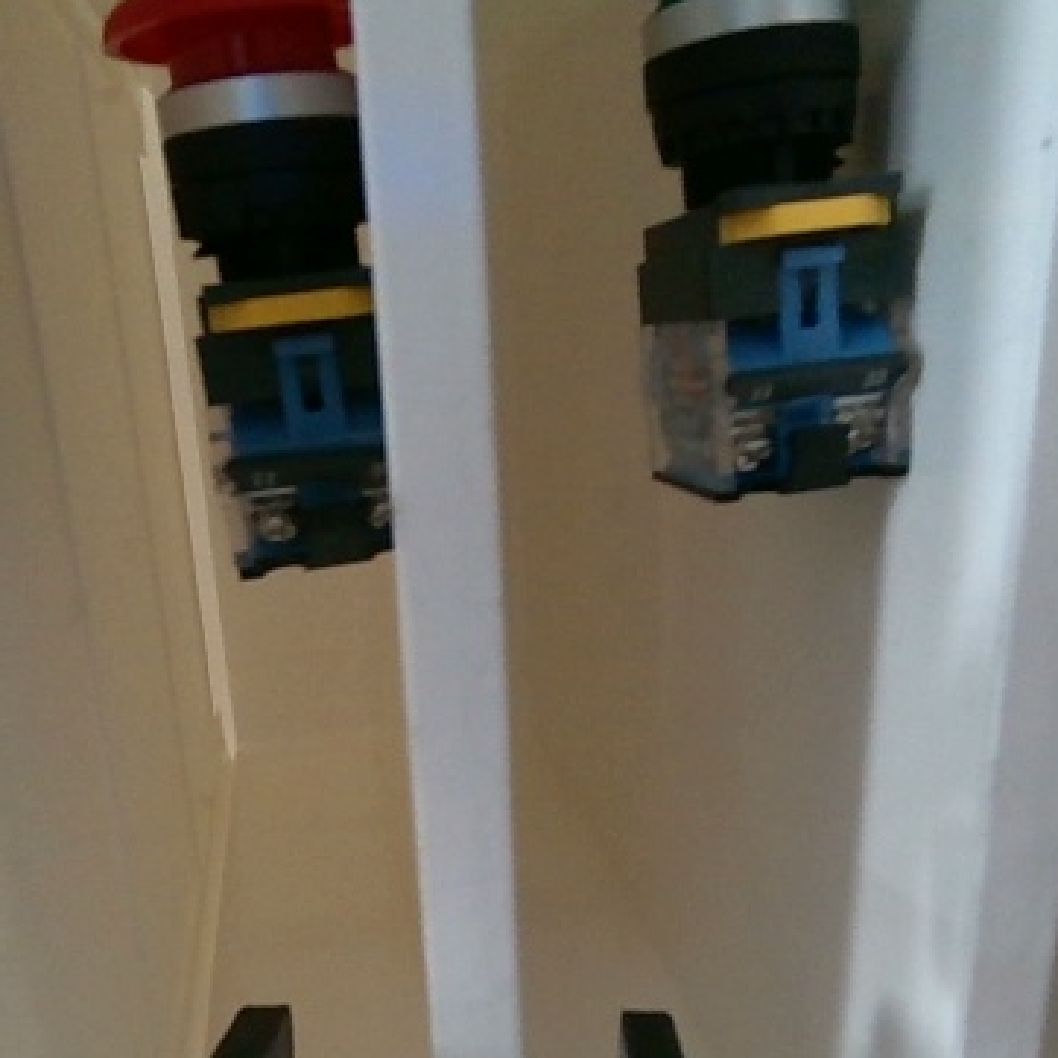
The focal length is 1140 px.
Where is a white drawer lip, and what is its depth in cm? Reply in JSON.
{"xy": [454, 697], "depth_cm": 13.1}
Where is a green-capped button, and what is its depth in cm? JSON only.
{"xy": [749, 27], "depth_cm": 14.3}
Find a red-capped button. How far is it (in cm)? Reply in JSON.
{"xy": [238, 18], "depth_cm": 14.3}
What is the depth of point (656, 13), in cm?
15.0
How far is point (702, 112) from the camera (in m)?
0.15
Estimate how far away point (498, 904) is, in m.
0.14
